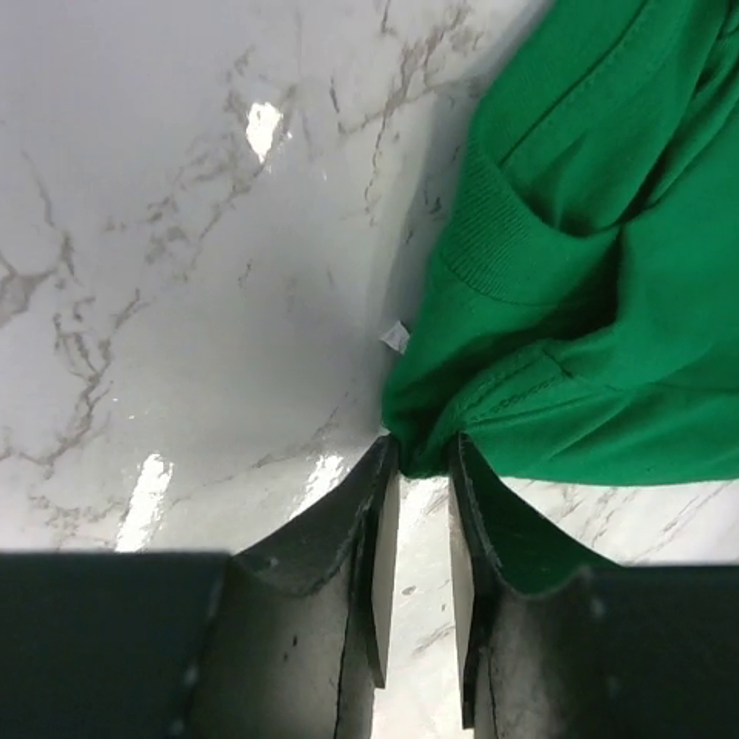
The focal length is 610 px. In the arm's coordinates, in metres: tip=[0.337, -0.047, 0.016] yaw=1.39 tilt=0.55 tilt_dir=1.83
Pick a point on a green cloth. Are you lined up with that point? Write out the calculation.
Green cloth: pixel (670, 276)
Spot straight below the gripper: (420, 447)
Gap right in the image: about 0.073 m
Gap up in the image: about 0.029 m
Image right, in the arm's axes = (cos(yaw), sin(yaw)) = (cos(1.39), sin(1.39)) = (0.180, 0.984)
Image up, in the arm's axes = (-sin(yaw), cos(yaw)) = (-0.984, 0.180)
Move = gap right * image right + gap up * image up = 0.073 * (0.180, 0.984) + 0.029 * (-0.984, 0.180) = (-0.015, 0.077) m
Goal = tip + move = (0.337, -0.047) + (-0.015, 0.077) = (0.322, 0.030) m
Length of the move = sqrt((-0.015)^2 + 0.077^2) = 0.078 m
Lined up (within 0.02 m)? 0.078 >= 0.02, so no
